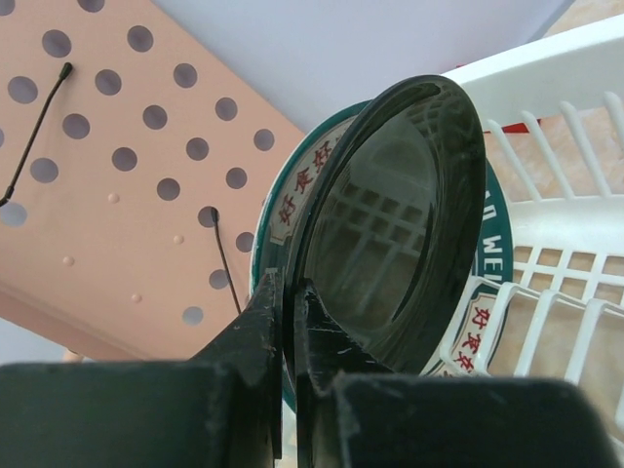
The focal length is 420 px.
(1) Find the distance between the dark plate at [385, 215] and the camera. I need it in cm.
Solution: 18.7 centimetres.
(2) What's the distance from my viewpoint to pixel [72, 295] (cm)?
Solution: 34.4 centimetres.
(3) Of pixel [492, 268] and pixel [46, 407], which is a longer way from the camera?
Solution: Pixel [492, 268].
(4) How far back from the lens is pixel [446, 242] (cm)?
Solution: 21.5 centimetres.
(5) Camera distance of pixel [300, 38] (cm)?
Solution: 38.2 centimetres.
